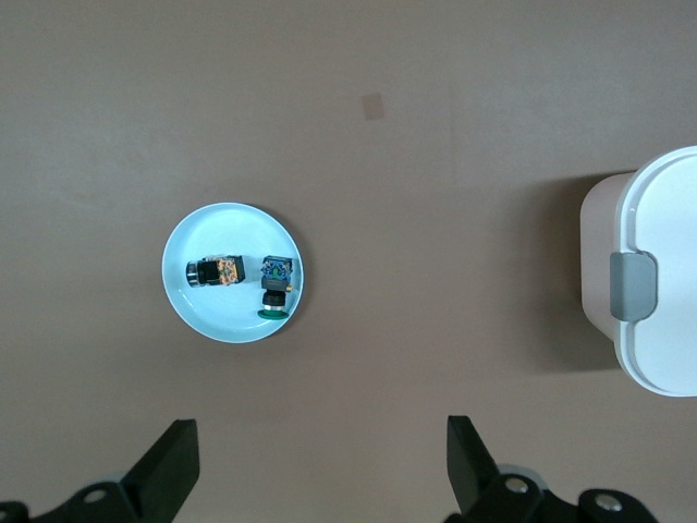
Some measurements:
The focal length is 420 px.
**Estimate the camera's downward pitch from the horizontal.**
79°

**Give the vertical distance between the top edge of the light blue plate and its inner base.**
1.3 cm

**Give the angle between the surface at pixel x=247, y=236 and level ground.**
2°

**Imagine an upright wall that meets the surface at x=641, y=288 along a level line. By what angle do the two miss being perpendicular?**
1°

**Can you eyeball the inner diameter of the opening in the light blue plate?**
17.3 cm

